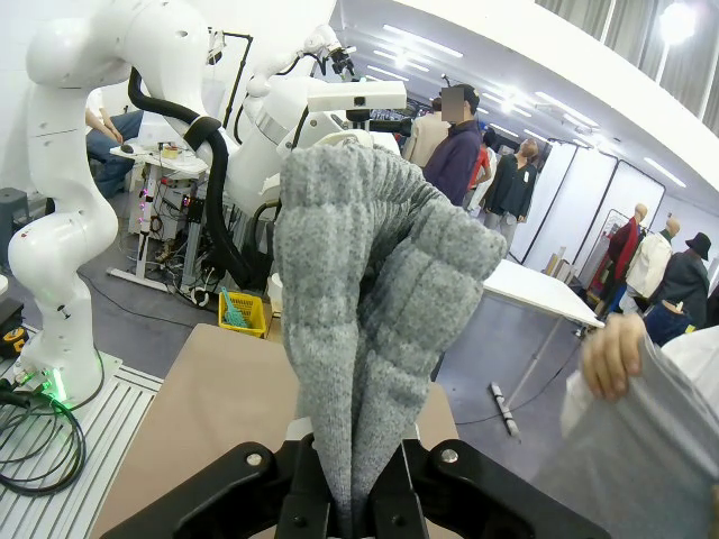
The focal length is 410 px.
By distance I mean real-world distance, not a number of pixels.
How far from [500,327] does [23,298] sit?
366.9cm

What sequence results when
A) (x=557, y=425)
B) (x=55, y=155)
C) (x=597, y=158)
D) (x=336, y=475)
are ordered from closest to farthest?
(x=336, y=475) → (x=55, y=155) → (x=557, y=425) → (x=597, y=158)

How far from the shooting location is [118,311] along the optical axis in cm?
203.4

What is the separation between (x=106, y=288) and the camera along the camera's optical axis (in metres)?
2.16

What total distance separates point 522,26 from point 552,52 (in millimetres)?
392

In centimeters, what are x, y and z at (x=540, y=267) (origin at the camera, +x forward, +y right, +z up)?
(534.6, 253.6, 16.9)

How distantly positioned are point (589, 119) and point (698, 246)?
2.71 metres

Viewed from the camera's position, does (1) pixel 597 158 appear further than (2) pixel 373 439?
Yes

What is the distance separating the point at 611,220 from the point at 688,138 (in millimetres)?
1488

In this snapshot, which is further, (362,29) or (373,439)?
(362,29)

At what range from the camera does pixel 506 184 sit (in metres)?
4.09

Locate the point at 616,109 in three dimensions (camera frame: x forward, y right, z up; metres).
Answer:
(3.490, 2.740, 1.825)

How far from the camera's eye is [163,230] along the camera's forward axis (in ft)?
8.68

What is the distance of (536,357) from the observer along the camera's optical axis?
2.21 metres

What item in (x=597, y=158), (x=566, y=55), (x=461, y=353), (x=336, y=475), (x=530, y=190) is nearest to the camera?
(x=336, y=475)

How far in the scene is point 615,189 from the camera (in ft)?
14.61

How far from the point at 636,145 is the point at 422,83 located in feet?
11.74

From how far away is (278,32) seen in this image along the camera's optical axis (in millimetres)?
3278

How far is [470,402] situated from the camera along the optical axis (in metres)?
2.36

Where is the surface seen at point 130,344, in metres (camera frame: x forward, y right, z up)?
(1.857, -1.182, -0.332)

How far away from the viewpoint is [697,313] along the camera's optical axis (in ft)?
8.20

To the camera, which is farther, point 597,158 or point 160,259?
point 597,158

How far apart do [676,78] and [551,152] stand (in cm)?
269.2
